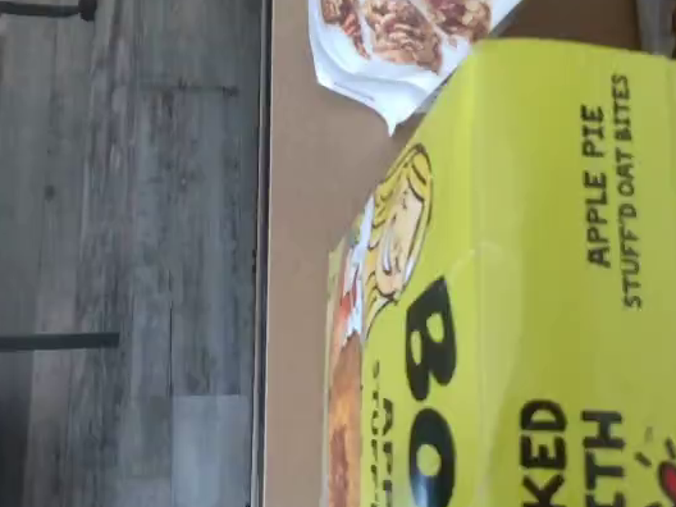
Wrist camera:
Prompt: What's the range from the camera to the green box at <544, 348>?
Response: 12.2 centimetres

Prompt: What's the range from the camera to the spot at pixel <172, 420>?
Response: 95.1 centimetres

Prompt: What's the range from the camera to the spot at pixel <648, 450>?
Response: 11.9 centimetres

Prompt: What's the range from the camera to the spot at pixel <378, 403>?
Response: 17.3 centimetres

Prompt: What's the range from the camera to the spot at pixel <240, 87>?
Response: 108.1 centimetres

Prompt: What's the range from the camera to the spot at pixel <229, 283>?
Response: 100.7 centimetres

